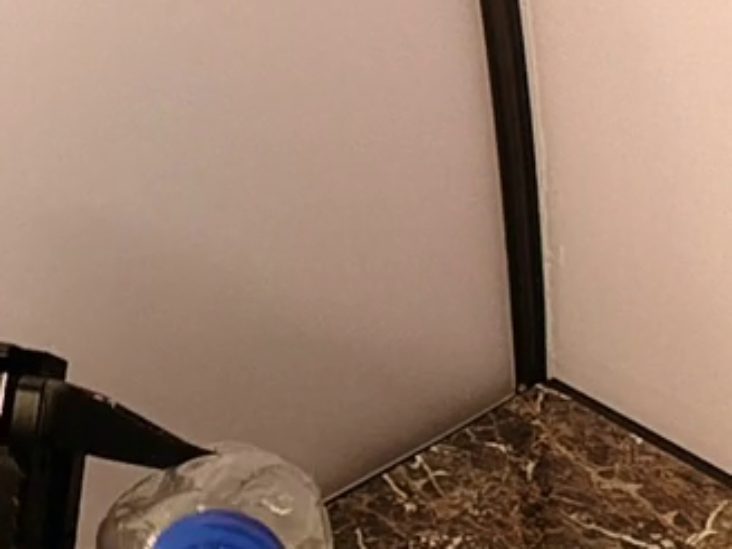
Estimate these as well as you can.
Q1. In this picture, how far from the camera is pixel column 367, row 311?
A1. Roughly 76.8 cm from the viewpoint.

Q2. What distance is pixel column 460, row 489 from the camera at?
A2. It's roughly 73.4 cm from the lens.

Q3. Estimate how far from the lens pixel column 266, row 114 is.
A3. Depth: 64.8 cm.

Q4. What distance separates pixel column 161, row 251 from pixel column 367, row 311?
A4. I get 23.1 cm.

